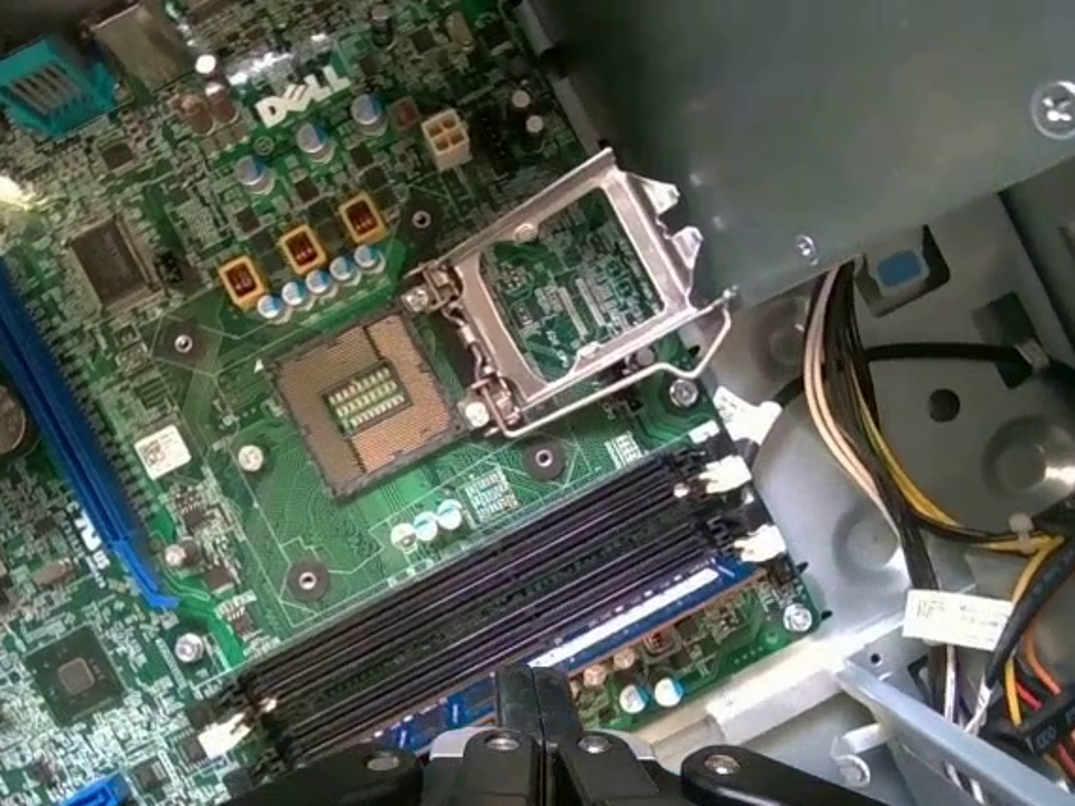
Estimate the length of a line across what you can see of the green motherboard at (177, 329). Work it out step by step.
True size ≈ 16.0 cm
Endpoints: (32, 134), (377, 596)
Size in the image = √((377 - 32)² + (596 - 134)²) = 577 px
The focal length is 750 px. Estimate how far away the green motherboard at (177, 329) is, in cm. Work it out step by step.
Depth = focal length × true size / size in the image = 750 × 16.0 / 577 = 20.8 cm
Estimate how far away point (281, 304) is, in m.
0.200
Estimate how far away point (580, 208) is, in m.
0.207
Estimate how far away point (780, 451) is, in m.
0.219
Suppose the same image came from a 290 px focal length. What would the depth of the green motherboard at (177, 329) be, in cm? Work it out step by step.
Depth = focal length × true size / size in the image = 290 × 16.0 / 577 = 8.0 cm
